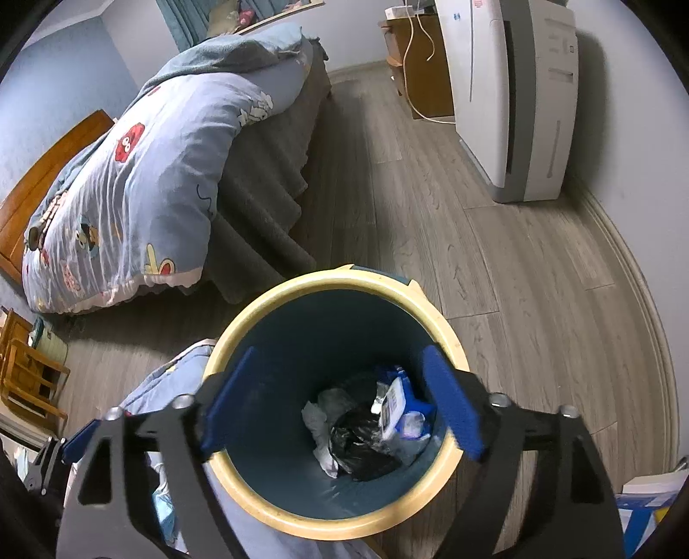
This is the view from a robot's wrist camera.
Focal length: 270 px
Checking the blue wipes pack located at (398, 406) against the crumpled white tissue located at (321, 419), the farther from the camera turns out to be the crumpled white tissue.
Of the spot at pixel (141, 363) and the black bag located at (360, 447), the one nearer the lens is the black bag located at (360, 447).
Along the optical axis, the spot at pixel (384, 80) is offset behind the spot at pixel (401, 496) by 1.427 metres.
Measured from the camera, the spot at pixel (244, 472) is 0.199 metres away.
